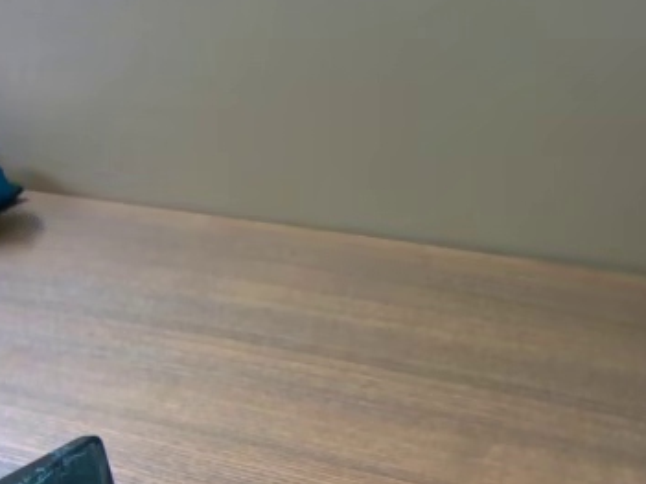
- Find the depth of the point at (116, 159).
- 29.0 inches
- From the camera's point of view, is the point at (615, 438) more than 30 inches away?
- no
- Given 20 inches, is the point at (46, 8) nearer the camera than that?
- no
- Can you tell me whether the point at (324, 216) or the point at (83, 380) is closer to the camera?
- the point at (83, 380)
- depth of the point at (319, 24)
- 22.8 inches
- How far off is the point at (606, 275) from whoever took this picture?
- 22.1 inches
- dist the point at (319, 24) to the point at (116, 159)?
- 11.9 inches
